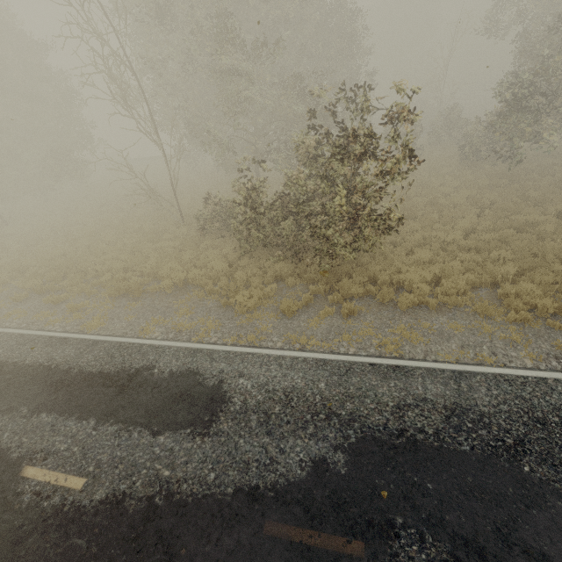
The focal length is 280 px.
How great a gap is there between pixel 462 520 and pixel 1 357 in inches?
473

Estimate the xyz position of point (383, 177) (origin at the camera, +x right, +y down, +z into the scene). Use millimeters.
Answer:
(2585, -2608, 7102)

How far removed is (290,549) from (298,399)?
248 centimetres

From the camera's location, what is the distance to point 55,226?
59.5ft

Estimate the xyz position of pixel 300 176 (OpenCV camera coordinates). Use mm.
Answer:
(594, -3127, 8445)

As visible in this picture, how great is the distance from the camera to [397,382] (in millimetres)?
6312

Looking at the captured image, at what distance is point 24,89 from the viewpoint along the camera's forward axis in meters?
21.2

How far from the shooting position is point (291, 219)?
34.9ft

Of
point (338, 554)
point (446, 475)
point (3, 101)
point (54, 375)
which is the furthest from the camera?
point (3, 101)

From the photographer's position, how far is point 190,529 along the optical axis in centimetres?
445

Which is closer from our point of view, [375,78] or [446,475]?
[446,475]

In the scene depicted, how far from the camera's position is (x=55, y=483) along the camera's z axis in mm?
5262

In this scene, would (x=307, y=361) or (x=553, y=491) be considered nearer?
(x=553, y=491)

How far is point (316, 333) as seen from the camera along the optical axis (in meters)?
8.16

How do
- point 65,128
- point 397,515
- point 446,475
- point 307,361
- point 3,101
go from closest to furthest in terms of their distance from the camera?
point 397,515 < point 446,475 < point 307,361 < point 3,101 < point 65,128

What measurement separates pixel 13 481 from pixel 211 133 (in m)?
17.1

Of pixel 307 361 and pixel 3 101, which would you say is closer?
pixel 307 361

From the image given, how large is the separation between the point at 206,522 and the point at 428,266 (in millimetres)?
9609

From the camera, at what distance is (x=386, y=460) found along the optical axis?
497cm

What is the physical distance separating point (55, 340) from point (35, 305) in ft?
11.8

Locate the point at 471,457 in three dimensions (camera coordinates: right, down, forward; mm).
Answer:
(3303, 3060, 4859)

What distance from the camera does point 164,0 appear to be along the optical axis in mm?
14953

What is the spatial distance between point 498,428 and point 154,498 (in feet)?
20.8
